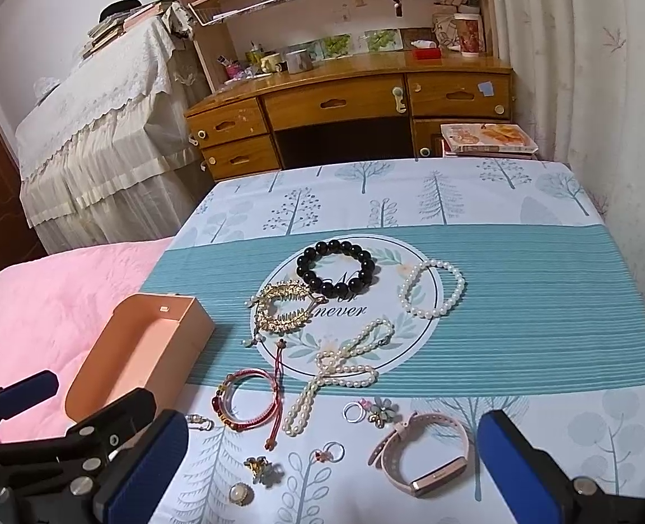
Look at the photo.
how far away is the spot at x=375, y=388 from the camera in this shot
~27 centimeters
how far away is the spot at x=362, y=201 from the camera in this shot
~49 centimeters
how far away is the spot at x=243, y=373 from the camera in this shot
~31 centimeters
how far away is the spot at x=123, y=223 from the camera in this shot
~150 centimeters
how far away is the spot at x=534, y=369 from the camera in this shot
~24 centimeters
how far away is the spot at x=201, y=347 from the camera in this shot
~35 centimeters
